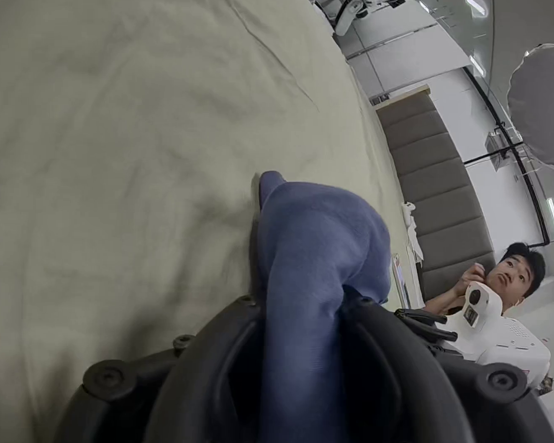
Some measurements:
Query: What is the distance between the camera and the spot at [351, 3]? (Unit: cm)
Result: Roughly 164.1cm
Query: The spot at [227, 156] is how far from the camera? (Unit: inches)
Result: Roughly 5.0in
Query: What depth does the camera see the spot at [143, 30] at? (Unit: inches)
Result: Roughly 3.3in
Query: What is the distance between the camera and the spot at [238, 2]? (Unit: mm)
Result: Roughly 169mm
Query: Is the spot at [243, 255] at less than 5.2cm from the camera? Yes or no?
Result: No
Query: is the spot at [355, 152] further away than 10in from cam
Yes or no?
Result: Yes
